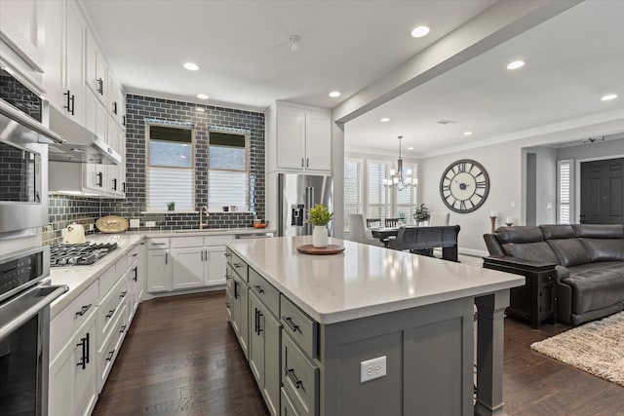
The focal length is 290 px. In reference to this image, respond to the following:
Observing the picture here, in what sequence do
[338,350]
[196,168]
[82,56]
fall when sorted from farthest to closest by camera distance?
1. [196,168]
2. [82,56]
3. [338,350]

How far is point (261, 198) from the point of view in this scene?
5168 mm

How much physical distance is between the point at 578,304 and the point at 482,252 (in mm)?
4649

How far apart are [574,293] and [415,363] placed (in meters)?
2.88

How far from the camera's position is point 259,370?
6.12 ft

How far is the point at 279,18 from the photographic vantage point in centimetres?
264

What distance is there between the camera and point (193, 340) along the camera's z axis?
9.23ft

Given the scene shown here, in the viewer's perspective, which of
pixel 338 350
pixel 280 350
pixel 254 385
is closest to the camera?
pixel 338 350

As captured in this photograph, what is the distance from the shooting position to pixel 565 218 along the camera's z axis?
7168 mm

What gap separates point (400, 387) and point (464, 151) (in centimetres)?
810

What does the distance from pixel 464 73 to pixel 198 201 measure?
4226 mm

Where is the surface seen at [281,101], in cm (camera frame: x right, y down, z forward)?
(-49, -168, 466)

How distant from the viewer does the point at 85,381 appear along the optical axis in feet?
5.38

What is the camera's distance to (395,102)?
15.8 ft

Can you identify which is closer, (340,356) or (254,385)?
(340,356)

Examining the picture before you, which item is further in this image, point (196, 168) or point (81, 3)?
point (196, 168)

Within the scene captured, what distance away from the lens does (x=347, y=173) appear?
27.0 ft

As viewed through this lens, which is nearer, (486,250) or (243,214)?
(243,214)

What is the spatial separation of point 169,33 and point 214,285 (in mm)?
3222

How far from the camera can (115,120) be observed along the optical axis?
362 centimetres

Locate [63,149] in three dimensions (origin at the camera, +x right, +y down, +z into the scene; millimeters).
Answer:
(-1645, -388, 1951)

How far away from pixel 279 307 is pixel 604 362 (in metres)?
2.75

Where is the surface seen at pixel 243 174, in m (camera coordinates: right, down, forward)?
(-1.18, -0.57, 5.07)
